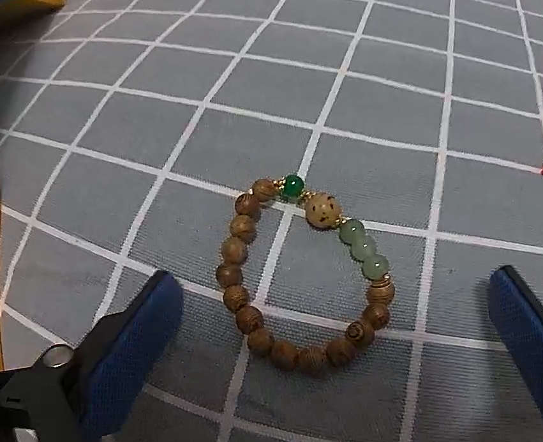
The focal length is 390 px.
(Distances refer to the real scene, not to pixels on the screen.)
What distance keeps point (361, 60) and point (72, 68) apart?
157mm

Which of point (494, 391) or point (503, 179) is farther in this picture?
point (503, 179)

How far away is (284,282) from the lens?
12.4 cm

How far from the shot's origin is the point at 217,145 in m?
0.15

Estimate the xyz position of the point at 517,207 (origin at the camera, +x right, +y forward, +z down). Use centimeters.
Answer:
(9.2, 12.7, -0.3)

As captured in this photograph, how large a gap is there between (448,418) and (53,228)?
0.15 meters

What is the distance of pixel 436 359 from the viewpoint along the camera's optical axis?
0.348 feet

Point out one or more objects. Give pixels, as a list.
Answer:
- wooden bead bracelet (305, 277)

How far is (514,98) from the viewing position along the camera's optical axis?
0.510 ft

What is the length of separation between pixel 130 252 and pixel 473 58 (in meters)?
0.18

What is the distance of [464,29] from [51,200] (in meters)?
0.23

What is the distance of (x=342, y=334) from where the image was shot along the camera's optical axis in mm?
114

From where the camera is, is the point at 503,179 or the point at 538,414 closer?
the point at 538,414

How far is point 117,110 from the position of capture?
166 mm

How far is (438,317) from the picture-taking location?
11.2 cm

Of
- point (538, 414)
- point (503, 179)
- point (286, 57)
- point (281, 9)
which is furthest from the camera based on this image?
point (281, 9)

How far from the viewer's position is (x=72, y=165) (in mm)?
152

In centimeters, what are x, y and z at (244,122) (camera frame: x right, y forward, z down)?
(-1.1, 15.7, -4.0)
